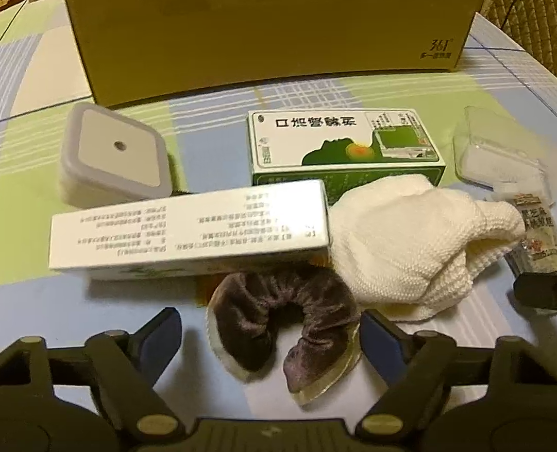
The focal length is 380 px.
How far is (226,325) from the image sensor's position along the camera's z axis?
0.148m

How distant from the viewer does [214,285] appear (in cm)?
19.1

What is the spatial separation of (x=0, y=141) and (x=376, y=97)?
314mm

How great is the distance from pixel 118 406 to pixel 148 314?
0.393 feet

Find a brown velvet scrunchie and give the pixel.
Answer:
(280, 312)

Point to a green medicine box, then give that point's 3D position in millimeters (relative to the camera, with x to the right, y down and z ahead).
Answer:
(347,148), at (39, -44, 213)

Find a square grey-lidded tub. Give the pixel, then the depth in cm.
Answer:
[110, 157], 18.4 cm

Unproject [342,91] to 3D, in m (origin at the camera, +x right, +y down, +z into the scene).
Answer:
(0.052, -0.109, 0.298)

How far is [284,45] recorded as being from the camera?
0.885 feet

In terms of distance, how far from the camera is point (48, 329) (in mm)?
169

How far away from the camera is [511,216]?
162 mm

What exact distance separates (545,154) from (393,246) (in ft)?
0.749

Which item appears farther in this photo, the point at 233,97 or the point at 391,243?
the point at 233,97

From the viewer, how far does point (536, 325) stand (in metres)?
0.183

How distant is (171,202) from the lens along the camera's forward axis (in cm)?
15.0

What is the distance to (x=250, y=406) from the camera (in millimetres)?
158

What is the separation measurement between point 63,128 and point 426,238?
0.264m

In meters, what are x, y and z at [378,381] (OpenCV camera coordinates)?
(0.047, 0.073, 0.166)

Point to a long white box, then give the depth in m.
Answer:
(188, 230), 0.146 m

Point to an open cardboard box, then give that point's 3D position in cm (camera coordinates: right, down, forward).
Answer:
(270, 8), at (-0.5, -15.3, 24.0)

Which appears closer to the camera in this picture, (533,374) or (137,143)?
(533,374)

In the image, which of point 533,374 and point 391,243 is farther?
point 391,243
